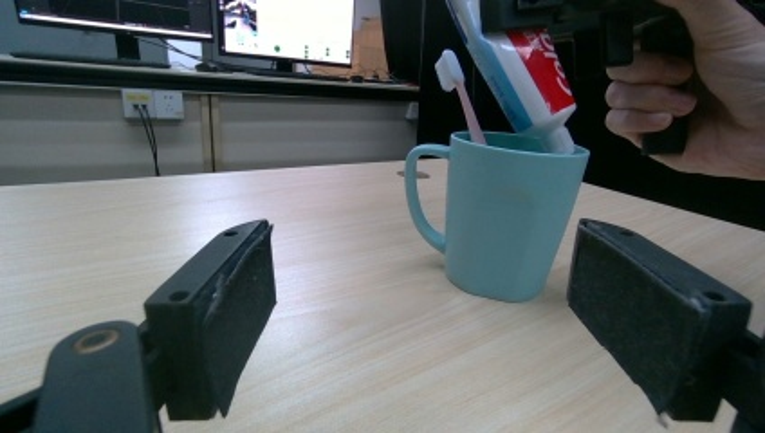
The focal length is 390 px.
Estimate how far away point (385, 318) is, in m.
0.232
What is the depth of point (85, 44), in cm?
199.8
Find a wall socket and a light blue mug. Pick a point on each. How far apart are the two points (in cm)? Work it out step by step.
Wall socket: at (163, 101), depth ~ 123.1 cm
Light blue mug: at (513, 183), depth ~ 22.5 cm
Difference in the image plane ~ 84.3 cm
Depth difference = 123.1 - 22.5 = 100.6 cm
Distance = sqrt(difference in the image plane**2 + depth difference**2) = sqrt(84.3**2 + 100.6**2) = 131.3 cm
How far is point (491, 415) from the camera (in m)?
0.169
